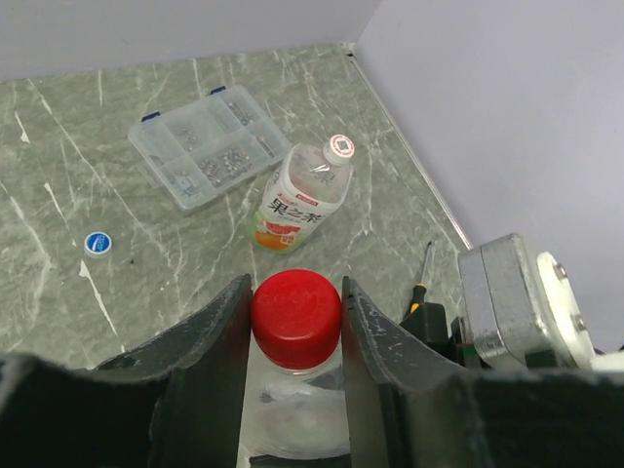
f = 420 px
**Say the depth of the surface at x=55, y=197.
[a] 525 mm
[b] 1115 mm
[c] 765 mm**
a

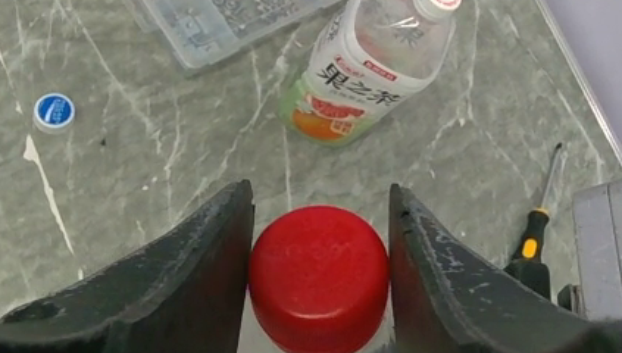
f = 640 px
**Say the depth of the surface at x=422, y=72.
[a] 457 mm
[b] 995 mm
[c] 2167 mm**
a

